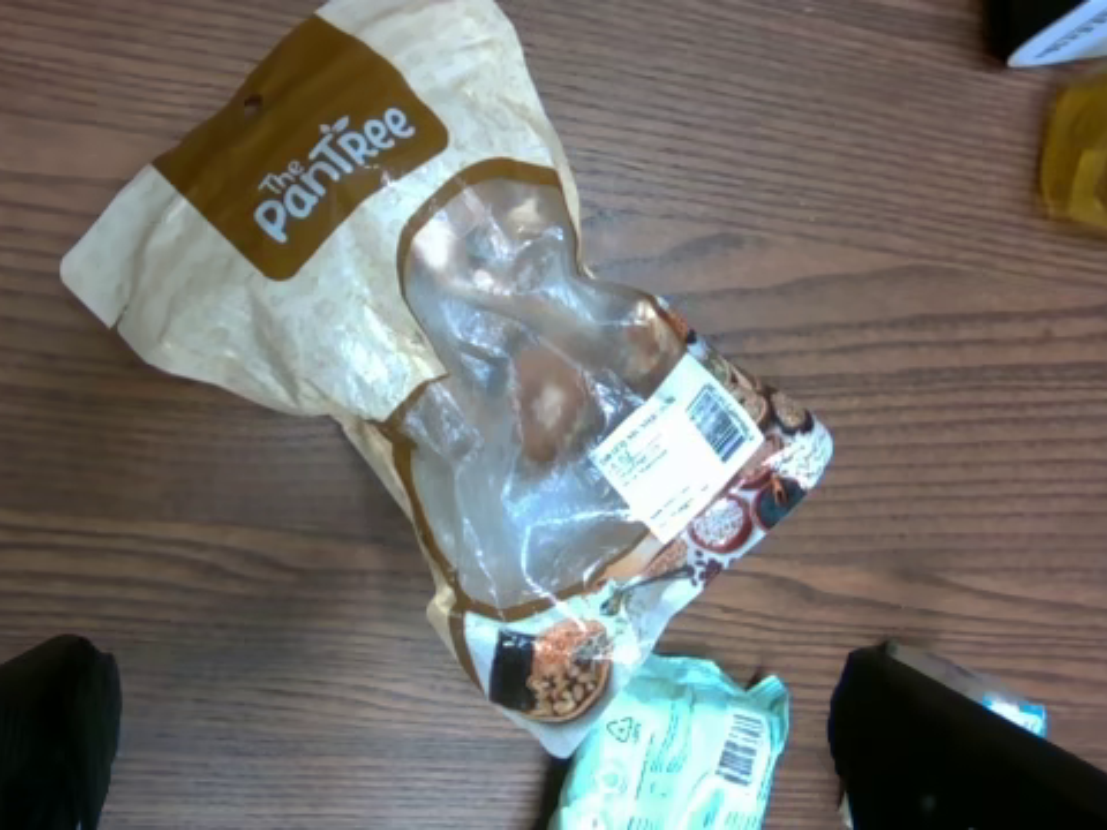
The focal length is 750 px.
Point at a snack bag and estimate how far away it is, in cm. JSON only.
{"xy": [324, 263], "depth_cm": 20.0}
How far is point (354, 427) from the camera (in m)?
0.241
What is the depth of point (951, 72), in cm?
28.2
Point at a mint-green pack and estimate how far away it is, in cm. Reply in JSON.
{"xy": [679, 752], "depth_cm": 25.8}
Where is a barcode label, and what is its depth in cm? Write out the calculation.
Pixel: (746, 736)
Edges: (732, 783), (753, 717)
Size in the image = √((753 - 732)² + (783 - 717)²) = 69 px
True size ≈ 2.4 cm
Distance from the camera = focal length · true size / size in the image = 750 · 2.4 / 69 = 26.1 cm
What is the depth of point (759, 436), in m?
0.243
